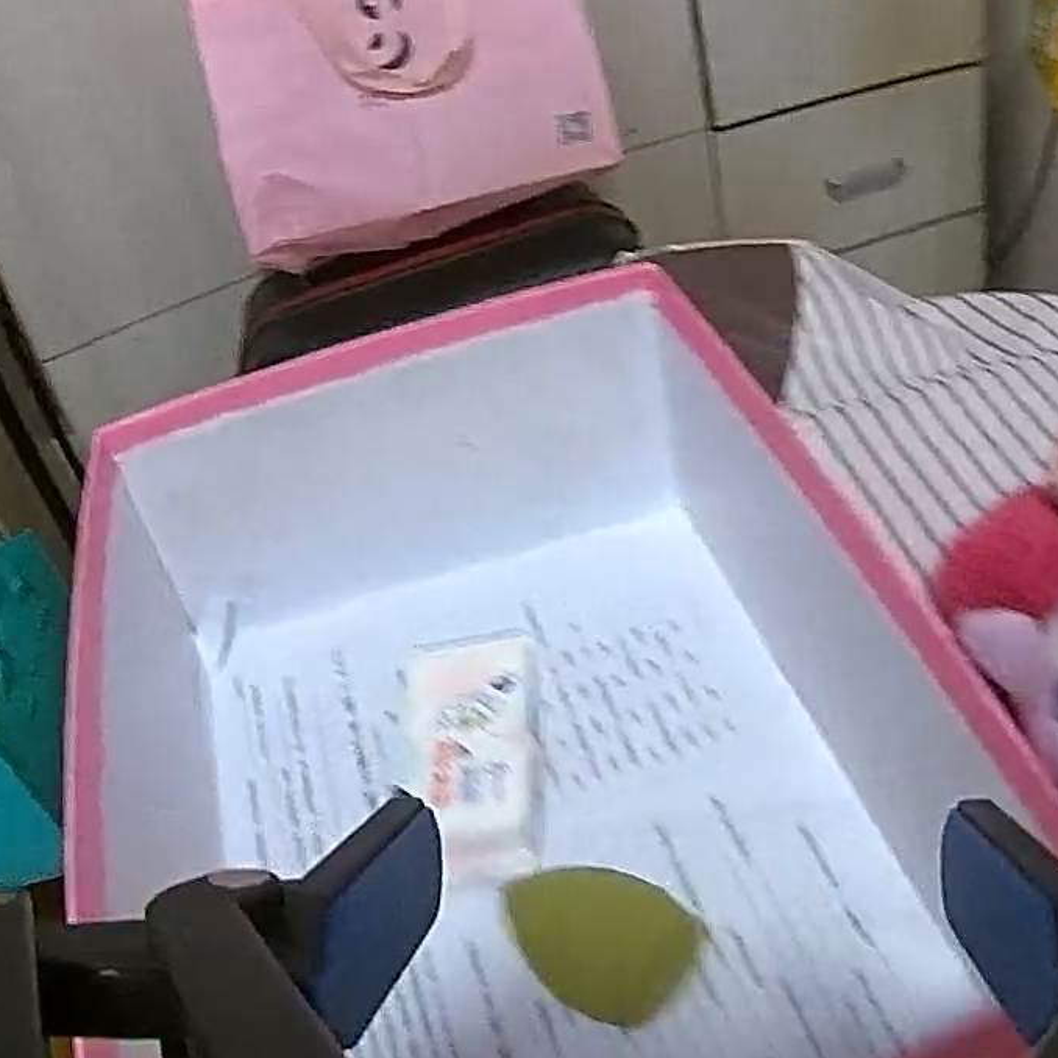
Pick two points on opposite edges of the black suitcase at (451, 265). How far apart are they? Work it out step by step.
True size ≈ 34.1 cm
Endpoints: (243, 327), (624, 215)
Size in the image = √((624 - 243)² + (327 - 215)²) = 397 px
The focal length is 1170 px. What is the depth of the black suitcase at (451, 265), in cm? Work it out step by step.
Distance from the camera = focal length · true size / size in the image = 1170 · 34.1 / 397 = 100.5 cm
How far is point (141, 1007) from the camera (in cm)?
8.3
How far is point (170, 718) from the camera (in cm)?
34.9
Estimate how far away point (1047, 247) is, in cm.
128.0
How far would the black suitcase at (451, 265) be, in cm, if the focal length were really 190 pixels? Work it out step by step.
Distance from the camera = focal length · true size / size in the image = 190 · 34.1 / 397 = 16.3 cm
